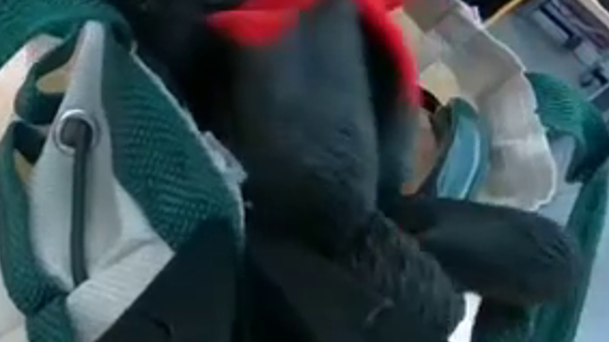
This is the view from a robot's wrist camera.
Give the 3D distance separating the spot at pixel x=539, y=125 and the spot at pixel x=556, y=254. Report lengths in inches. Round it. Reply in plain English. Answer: Straight-line distance, the spot at pixel x=539, y=125 to the spot at pixel x=556, y=254: 3 inches.
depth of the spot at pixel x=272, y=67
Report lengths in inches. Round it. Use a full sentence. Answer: The camera is separated from the spot at pixel x=272, y=67 by 5 inches.
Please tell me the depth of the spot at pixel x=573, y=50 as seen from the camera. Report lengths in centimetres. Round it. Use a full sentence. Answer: The camera is separated from the spot at pixel x=573, y=50 by 520 centimetres.
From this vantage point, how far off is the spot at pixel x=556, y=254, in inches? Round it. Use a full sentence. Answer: The range from the camera to the spot at pixel x=556, y=254 is 6 inches.
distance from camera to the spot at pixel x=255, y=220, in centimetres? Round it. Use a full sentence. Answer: The spot at pixel x=255, y=220 has a depth from the camera of 11 centimetres.
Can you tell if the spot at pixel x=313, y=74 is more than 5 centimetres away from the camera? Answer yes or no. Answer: yes
